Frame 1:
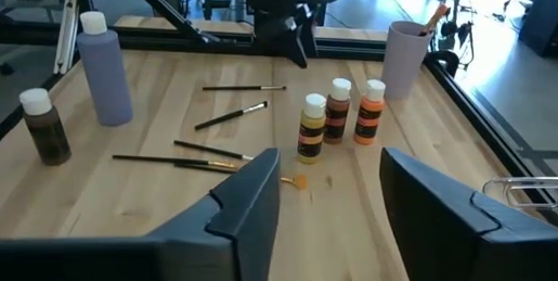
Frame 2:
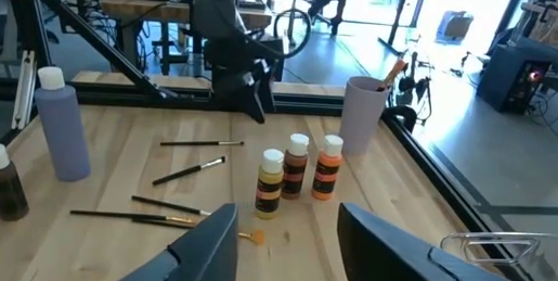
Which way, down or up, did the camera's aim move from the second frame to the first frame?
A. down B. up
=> A
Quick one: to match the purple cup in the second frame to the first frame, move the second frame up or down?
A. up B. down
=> A
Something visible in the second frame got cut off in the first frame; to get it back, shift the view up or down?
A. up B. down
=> A
